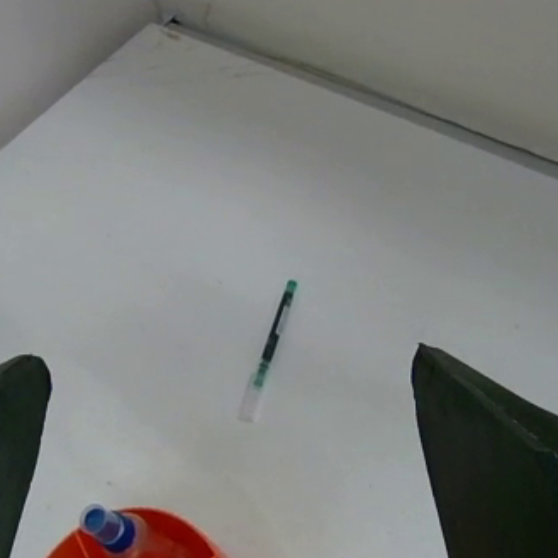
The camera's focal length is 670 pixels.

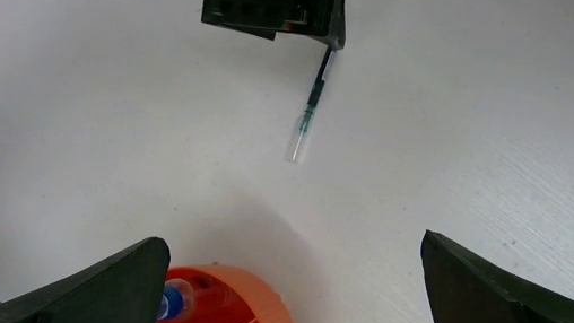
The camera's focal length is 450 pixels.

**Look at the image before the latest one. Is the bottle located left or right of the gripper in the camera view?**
left

